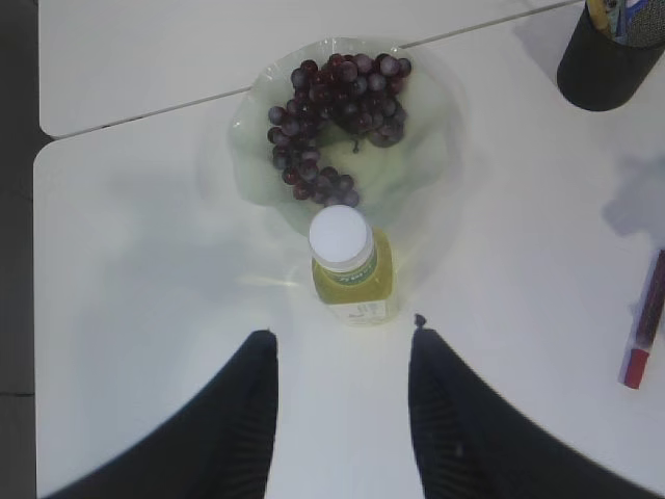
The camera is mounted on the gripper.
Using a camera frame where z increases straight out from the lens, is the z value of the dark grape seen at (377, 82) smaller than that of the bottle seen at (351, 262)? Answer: no
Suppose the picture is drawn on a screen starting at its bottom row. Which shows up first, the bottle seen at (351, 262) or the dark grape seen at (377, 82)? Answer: the bottle
